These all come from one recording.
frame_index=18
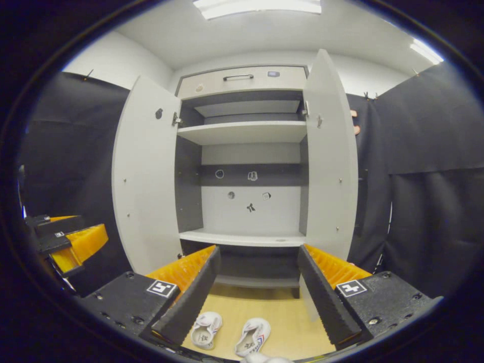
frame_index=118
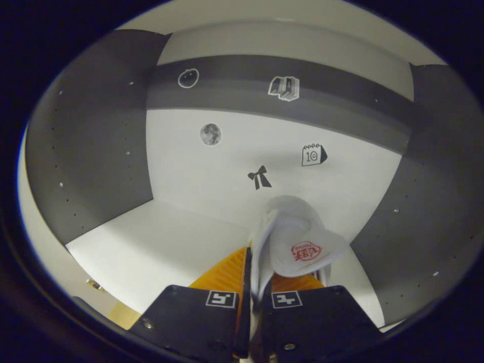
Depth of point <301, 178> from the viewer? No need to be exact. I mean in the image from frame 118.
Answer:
Approx. 26cm.
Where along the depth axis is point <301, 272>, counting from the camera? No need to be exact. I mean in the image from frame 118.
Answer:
Approx. 9cm.
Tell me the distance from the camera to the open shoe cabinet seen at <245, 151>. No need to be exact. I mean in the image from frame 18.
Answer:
Approx. 80cm.
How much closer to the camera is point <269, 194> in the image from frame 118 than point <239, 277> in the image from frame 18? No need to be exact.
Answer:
25cm.
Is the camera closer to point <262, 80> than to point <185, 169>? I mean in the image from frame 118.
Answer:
Yes.
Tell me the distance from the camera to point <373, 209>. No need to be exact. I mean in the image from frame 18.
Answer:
Approx. 84cm.
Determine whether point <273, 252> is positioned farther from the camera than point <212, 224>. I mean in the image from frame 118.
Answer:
No.
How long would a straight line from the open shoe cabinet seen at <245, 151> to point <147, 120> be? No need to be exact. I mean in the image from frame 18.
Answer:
Approx. 51cm.
